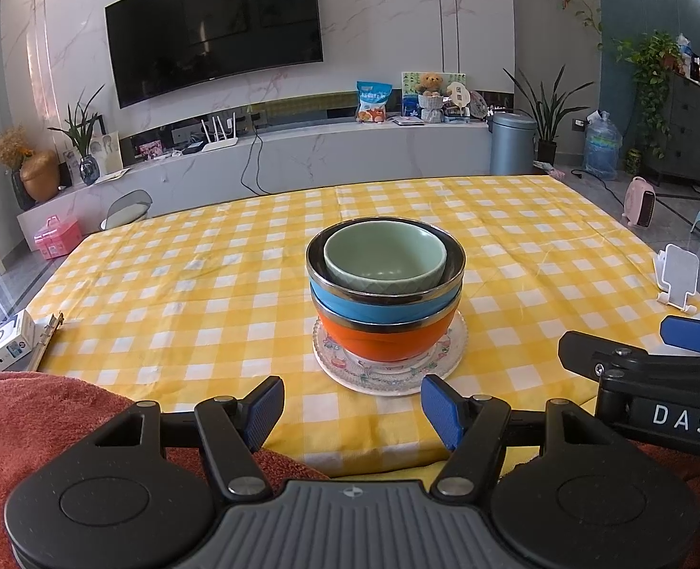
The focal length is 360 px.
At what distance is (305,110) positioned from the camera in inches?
73.45

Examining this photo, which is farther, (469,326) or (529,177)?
(529,177)

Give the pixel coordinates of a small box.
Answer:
(5,342)

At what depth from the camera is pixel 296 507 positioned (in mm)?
53

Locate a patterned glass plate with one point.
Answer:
[451, 356]

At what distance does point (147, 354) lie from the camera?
0.358 metres

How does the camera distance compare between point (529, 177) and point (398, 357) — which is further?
point (529, 177)

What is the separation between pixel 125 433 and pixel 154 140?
2.286m

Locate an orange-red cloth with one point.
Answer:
(41, 433)

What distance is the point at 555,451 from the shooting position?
0.064 metres

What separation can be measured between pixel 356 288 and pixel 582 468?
19.7cm

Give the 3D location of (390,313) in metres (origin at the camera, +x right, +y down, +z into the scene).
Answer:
(0.027, 0.019, 0.237)

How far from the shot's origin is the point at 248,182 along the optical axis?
180.6 cm

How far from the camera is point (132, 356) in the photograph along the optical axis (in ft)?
1.164

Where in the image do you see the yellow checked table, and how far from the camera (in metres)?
(208,285), 0.464 metres

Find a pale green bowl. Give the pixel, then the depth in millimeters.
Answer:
(385, 259), 303 millimeters

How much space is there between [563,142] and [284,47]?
6.376ft

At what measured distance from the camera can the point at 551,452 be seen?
6.4 cm

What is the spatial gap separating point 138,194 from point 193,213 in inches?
38.04

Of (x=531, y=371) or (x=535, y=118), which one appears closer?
(x=531, y=371)

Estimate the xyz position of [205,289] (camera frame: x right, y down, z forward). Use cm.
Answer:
(-19.6, 0.6, 45.6)

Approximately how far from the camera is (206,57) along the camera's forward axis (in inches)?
59.81

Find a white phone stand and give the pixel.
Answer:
[679, 285]
